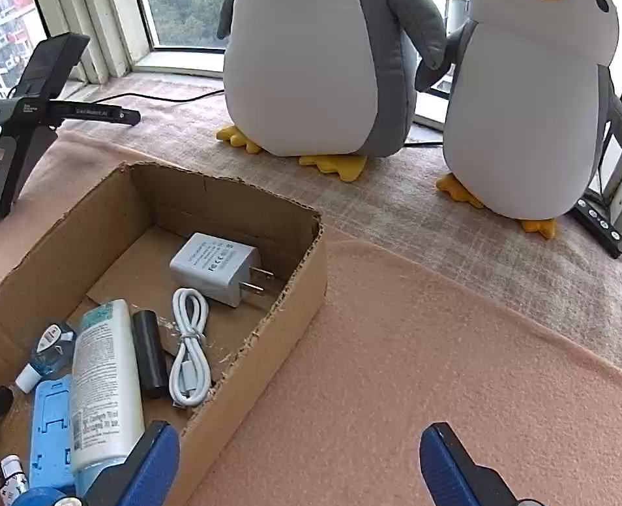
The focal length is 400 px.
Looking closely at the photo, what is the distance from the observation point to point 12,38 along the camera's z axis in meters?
0.437

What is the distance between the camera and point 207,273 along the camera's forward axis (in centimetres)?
23.2

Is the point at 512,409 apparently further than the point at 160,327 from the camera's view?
No

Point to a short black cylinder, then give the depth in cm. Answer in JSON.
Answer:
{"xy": [151, 354], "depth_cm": 20.9}

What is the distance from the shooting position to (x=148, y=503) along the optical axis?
77 millimetres

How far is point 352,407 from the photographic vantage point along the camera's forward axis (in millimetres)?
205

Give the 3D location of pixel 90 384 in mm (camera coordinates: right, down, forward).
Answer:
(-119, 67, 186)

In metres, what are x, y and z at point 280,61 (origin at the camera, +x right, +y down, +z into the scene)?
(-0.022, -0.152, 0.292)

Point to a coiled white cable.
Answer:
(188,347)

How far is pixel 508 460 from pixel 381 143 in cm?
25.1

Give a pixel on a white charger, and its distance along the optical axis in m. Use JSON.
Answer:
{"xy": [216, 268], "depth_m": 0.234}

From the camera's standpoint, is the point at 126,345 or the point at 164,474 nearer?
the point at 164,474

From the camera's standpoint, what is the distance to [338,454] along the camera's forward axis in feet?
0.617

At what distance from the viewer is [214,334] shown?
23.1 centimetres

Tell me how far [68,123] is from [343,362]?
509 millimetres

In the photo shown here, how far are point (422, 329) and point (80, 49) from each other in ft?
1.408

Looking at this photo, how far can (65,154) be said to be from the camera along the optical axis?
1.366 ft

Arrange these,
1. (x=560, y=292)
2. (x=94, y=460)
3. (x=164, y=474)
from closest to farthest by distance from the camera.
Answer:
1. (x=164, y=474)
2. (x=94, y=460)
3. (x=560, y=292)

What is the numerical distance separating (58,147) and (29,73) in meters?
0.113

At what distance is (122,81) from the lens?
551 mm
